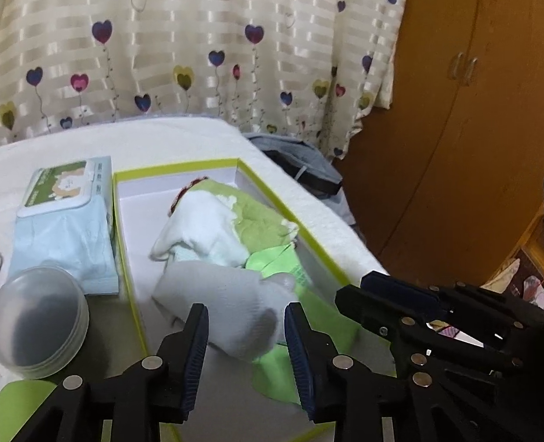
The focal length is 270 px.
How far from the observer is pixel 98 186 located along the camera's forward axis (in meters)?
0.180

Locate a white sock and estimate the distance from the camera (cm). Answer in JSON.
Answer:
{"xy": [202, 223], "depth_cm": 18.3}

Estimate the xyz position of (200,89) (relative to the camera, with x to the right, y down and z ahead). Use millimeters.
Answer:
(-189, -367, 669)

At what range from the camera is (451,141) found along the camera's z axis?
0.693 m

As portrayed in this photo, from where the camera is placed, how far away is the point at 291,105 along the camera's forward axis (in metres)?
0.842

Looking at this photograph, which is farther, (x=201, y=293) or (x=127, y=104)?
(x=127, y=104)

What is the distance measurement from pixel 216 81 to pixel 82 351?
0.709 metres

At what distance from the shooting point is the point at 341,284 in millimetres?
206

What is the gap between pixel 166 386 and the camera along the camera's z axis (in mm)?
65

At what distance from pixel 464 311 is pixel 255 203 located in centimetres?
19.3

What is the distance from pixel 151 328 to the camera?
0.164 meters

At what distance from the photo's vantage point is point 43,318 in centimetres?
9.7

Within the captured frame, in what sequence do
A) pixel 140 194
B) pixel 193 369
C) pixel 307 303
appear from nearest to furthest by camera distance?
pixel 193 369, pixel 307 303, pixel 140 194

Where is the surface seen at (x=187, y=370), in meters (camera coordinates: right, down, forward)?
(-0.026, 0.047, 0.072)

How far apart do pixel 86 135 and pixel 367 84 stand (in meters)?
0.847

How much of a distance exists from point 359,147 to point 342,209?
1.305 feet

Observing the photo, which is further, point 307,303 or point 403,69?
point 403,69

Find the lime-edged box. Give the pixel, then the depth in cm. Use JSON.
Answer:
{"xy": [223, 425], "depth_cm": 12.6}

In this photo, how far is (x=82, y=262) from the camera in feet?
0.479

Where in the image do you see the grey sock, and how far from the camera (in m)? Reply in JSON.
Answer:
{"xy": [232, 306], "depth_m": 0.141}
